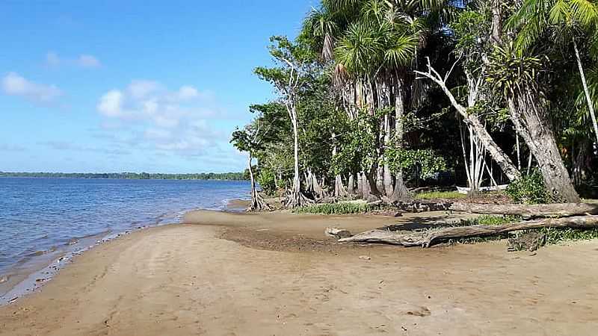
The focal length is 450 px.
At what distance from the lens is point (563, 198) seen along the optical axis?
11.1m

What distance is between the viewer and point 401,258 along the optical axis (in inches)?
348

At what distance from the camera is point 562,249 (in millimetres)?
8844

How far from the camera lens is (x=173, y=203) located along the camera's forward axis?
1560 inches

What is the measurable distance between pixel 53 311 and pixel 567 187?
11364 mm

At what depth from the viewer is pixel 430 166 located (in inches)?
779

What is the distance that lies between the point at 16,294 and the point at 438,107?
24.9 meters

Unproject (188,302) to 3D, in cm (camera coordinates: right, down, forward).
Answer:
(-162, 198, 662)

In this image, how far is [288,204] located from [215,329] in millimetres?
19262

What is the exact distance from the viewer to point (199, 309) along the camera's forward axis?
6207 millimetres

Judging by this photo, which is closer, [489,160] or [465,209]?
[465,209]

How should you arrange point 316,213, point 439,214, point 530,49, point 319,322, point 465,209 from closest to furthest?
1. point 319,322
2. point 465,209
3. point 530,49
4. point 439,214
5. point 316,213

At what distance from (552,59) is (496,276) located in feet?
27.1

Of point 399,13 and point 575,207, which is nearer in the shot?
point 575,207

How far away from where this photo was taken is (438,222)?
552 inches

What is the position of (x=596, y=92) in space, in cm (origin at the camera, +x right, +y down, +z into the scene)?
(775, -196, 1171)

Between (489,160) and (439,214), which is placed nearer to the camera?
(439,214)

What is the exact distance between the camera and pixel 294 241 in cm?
1199

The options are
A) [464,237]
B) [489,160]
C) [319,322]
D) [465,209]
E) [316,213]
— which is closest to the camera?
[319,322]

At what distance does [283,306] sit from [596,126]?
910cm

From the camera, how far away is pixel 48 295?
780 cm

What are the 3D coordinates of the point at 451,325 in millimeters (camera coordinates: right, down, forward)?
(1729, 1780, 5078)

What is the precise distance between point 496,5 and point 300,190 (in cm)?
1464
